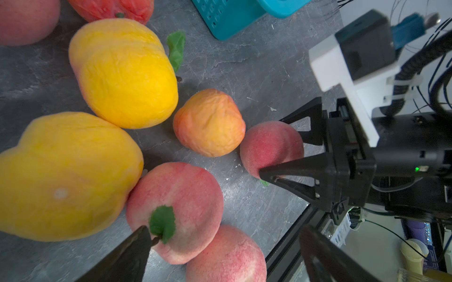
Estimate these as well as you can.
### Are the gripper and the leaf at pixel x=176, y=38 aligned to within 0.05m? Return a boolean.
False

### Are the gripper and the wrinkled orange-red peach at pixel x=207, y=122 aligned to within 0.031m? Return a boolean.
False

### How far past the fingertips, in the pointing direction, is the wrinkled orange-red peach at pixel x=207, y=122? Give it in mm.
Still 73mm.

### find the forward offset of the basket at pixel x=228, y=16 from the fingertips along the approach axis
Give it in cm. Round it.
About 16cm, forward only.

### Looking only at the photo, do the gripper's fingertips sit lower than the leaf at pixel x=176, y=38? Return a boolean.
True.

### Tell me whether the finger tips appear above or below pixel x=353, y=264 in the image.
In the image, the finger tips are above pixel x=353, y=264.

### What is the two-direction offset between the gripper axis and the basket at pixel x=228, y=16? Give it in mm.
It's 5mm right and 127mm up.

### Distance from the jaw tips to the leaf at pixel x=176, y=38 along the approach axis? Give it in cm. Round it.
About 10cm.

